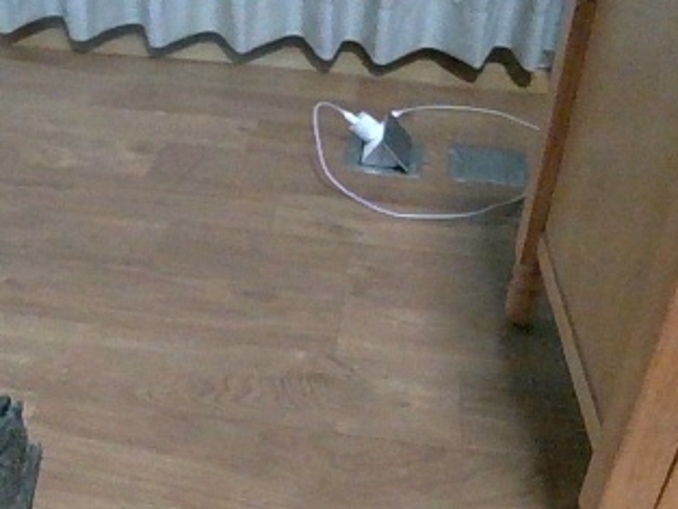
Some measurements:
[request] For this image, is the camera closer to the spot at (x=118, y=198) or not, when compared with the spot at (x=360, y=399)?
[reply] No.
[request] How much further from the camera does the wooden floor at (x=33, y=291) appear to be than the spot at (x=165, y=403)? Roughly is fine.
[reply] Roughly 13 cm.
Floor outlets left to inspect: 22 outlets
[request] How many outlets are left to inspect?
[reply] There are 22 outlets left to inspect.
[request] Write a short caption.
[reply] A white cable loops from a pop-up floor outlet near a curtain and wooden furniture.
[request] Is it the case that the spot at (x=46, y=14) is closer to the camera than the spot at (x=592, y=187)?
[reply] No.
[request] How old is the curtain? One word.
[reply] Unknown
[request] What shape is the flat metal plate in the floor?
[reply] Roughly rectangular
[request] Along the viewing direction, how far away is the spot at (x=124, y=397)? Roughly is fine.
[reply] Roughly 88 cm.
